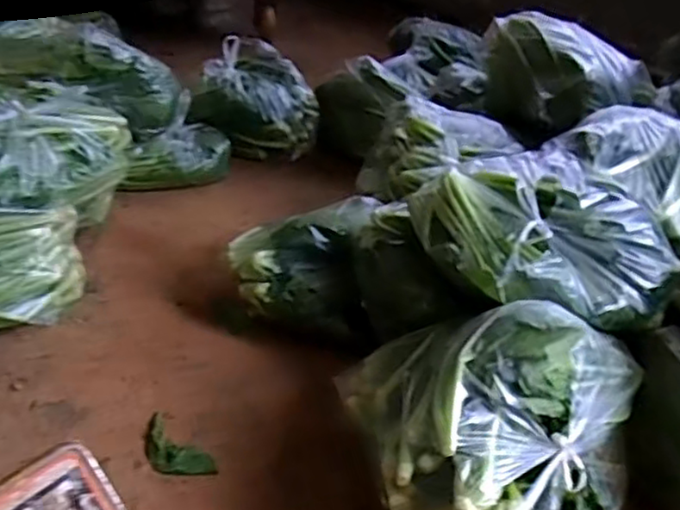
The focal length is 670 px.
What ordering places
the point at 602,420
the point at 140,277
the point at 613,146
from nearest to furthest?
the point at 602,420
the point at 613,146
the point at 140,277

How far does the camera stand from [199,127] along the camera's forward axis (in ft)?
5.869

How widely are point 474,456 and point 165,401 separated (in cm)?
51.8

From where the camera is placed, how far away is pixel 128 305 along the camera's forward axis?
124.4cm

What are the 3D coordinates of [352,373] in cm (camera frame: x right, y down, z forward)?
(2.0, 18.3, 103.2)

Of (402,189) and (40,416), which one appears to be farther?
(402,189)

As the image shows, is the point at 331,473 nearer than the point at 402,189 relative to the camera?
Yes

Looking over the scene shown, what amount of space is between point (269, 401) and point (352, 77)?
3.626ft

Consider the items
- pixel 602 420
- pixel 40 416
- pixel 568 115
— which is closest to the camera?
pixel 602 420

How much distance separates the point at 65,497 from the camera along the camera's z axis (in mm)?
469

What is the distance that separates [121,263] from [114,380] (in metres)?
0.396

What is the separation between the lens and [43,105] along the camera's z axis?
1.281m

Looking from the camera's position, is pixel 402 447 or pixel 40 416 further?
pixel 40 416

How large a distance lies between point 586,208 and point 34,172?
3.076 feet

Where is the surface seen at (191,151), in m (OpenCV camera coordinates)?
(-0.368, -0.258, 1.641)

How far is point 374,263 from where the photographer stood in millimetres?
1121

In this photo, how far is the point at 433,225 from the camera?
1050mm

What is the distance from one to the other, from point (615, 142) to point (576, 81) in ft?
1.095

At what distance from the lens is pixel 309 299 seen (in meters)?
1.146

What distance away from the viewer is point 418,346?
996 millimetres

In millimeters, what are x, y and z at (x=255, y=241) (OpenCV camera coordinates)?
(-152, -24, 1192)

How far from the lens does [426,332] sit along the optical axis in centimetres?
101.9

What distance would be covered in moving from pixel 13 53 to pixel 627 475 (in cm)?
142.9
